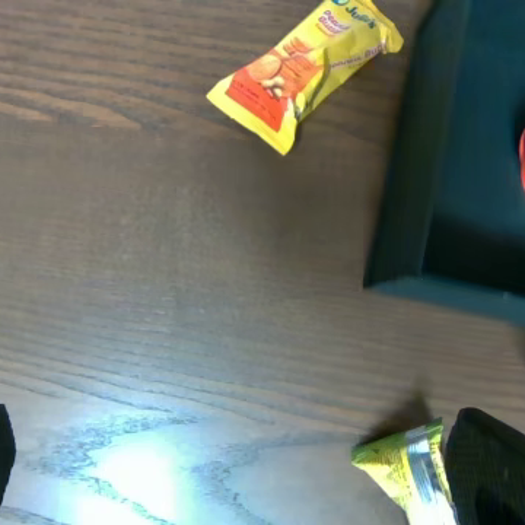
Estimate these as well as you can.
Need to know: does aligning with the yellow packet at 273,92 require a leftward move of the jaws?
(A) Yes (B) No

B

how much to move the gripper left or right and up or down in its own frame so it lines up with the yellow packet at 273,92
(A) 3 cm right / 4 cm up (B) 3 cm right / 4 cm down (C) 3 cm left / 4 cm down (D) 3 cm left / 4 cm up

A

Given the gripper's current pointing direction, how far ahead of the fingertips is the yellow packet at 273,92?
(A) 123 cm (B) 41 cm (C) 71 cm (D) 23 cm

D

